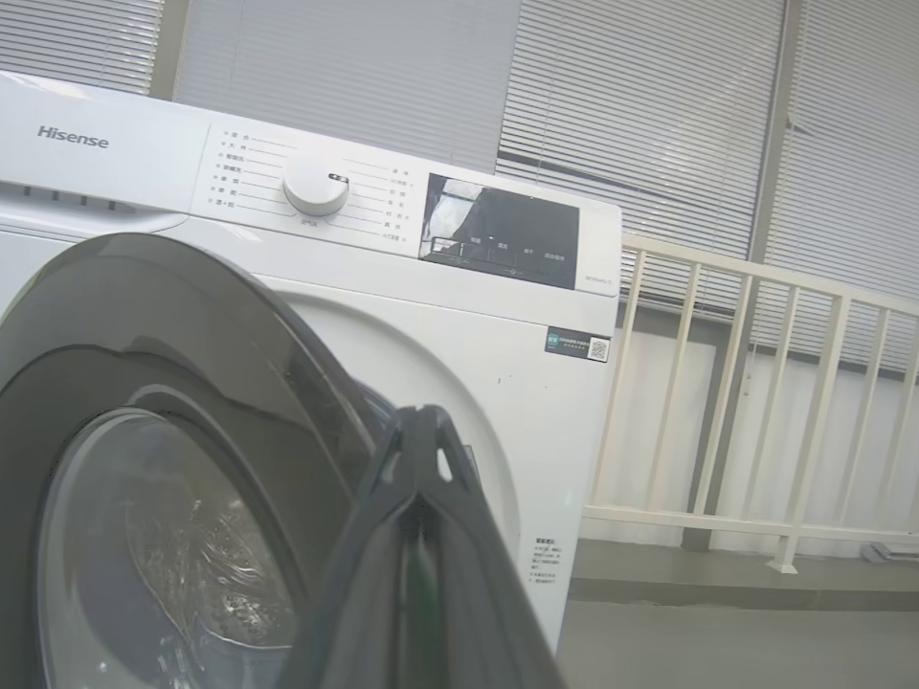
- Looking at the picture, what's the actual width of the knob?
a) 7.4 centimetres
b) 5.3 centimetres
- b)
